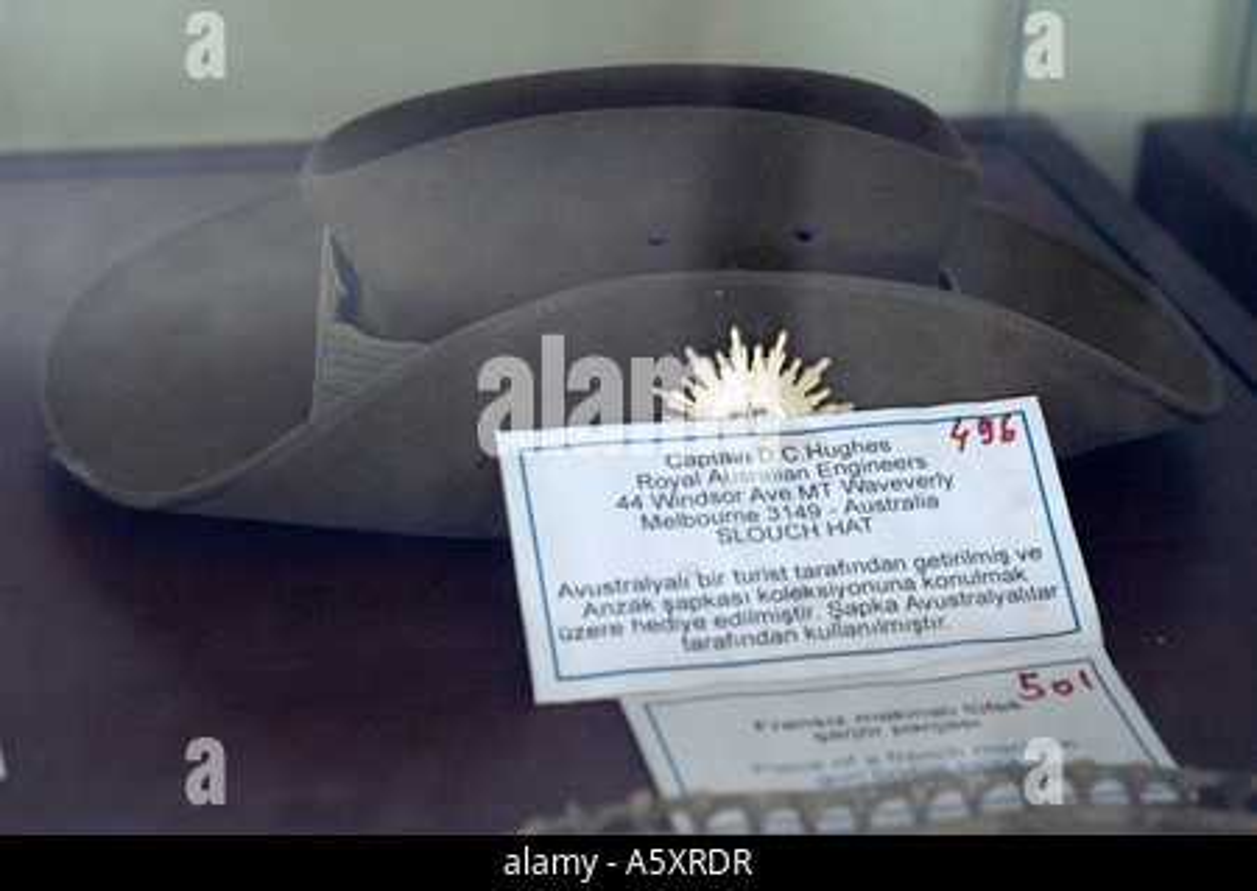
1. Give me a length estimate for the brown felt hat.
32.6 centimetres
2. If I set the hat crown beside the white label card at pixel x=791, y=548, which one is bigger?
The hat crown
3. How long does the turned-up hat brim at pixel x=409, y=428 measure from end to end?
33.5 centimetres
